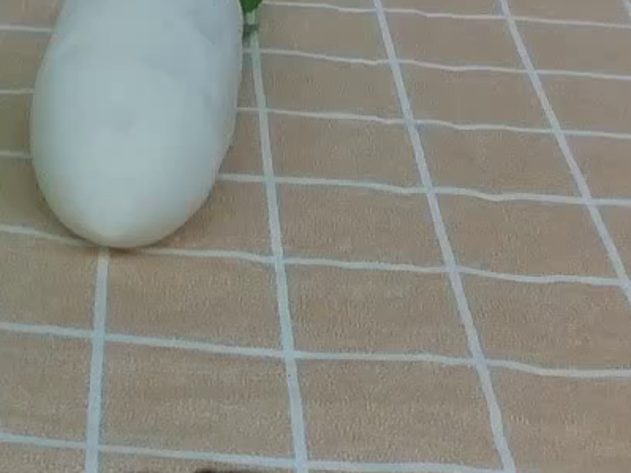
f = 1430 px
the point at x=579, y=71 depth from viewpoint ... 49.6 cm
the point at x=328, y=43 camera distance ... 49.0 cm
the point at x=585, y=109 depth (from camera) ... 47.6 cm
